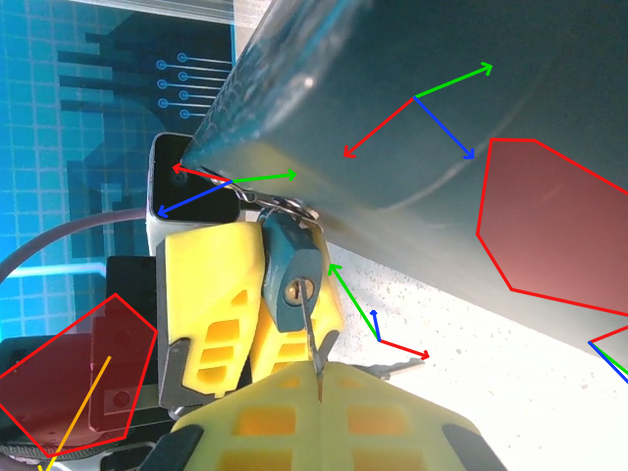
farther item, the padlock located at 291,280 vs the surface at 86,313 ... surface at 86,313
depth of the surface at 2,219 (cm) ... 64.4
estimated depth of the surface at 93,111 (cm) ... 69.4
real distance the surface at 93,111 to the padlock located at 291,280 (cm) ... 75.7
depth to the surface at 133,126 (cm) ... 71.9
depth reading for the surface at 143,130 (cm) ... 72.5
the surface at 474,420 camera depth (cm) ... 18.3
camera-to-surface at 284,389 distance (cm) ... 7.7
